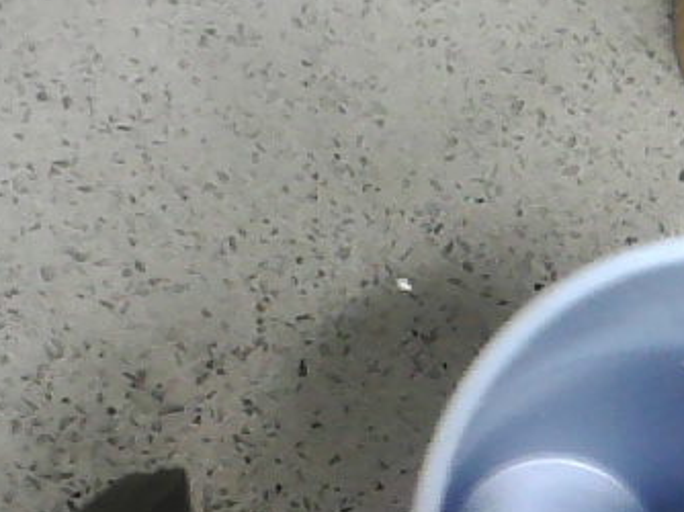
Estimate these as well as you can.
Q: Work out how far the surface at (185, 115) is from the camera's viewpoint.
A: Roughly 9.1 inches
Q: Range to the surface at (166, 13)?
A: Roughly 9.4 inches
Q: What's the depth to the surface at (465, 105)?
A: Roughly 9.2 inches
